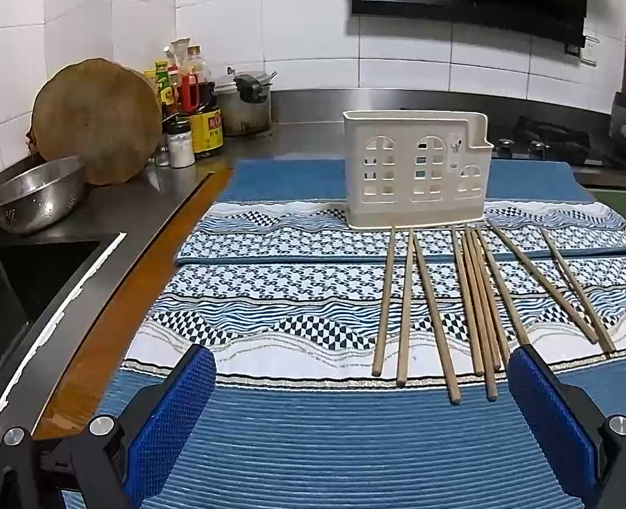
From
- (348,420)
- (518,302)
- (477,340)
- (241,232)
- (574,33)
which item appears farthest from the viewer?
(574,33)

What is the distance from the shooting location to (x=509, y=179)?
0.579 m

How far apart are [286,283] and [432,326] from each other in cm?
15.3

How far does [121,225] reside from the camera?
22.39 inches

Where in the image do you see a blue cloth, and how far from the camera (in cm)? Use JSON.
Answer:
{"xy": [328, 466], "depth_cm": 20.4}

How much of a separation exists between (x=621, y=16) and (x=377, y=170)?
156.7cm

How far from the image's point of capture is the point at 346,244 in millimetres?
429

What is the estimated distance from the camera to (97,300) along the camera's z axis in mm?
391

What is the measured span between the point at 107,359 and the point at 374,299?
26.7cm

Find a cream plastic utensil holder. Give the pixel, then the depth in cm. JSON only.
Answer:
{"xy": [417, 171], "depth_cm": 42.3}

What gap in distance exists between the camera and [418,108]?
116.9cm

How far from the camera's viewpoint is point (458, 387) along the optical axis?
242 mm

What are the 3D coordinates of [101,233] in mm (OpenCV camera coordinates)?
(-367, -33, 552)

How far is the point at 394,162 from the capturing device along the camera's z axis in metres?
0.416

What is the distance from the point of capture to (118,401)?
24.8 cm

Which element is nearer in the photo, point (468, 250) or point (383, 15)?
point (468, 250)

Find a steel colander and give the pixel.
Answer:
[36, 201]

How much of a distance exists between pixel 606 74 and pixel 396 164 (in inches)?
55.85

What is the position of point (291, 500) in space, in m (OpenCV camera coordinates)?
(-0.018, 0.149, 0.185)

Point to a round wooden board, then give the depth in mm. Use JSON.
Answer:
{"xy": [95, 130], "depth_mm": 700}

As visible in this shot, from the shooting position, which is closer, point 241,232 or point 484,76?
point 241,232
